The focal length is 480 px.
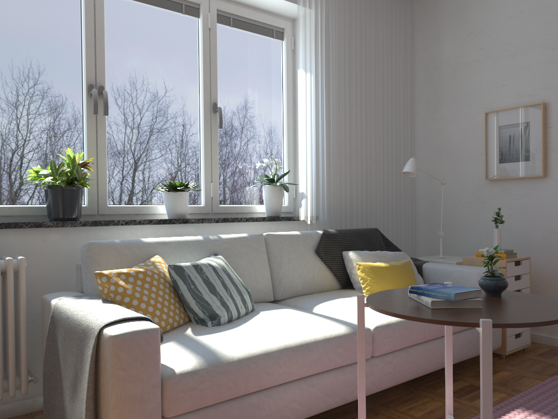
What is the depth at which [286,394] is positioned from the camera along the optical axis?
1.92m

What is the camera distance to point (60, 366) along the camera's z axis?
1883 millimetres

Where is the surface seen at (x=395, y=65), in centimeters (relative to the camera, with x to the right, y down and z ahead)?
(97, -126, 400)

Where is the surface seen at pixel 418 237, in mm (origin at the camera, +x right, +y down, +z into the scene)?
(1239, 170, 4299)

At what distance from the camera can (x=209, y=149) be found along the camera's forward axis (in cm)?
326

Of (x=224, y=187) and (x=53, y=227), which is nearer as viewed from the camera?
(x=53, y=227)

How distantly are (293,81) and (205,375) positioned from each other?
262 cm

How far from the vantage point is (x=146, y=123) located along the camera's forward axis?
3.02m

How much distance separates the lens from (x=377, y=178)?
12.7ft

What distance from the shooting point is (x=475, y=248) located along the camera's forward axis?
12.7 ft

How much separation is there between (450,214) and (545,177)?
0.80 meters

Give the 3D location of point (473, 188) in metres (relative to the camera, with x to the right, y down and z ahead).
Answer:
(1.56, -0.24, 3.87)

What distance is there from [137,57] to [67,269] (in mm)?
1366

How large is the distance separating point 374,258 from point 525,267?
1.06 m

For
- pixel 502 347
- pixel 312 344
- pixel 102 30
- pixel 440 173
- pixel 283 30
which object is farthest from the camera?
pixel 440 173

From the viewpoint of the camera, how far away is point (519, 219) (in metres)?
3.59

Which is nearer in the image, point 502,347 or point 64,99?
point 64,99

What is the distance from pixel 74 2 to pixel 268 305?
204 centimetres

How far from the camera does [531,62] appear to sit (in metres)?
3.51

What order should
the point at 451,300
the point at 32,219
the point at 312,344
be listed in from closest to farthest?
the point at 451,300
the point at 312,344
the point at 32,219

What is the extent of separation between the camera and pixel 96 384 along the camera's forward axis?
63.5 inches

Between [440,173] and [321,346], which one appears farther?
[440,173]

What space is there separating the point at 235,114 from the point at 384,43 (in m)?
1.45
